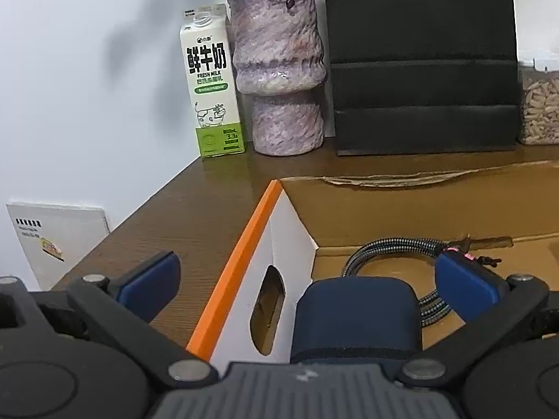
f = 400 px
Along its longest axis, how long is the milk carton? No need to be exact. Reply in plain English. It measures roughly 234 mm.
the box at [300, 235] or the black paper bag nearer to camera
Reply in plain English. Going with the box.
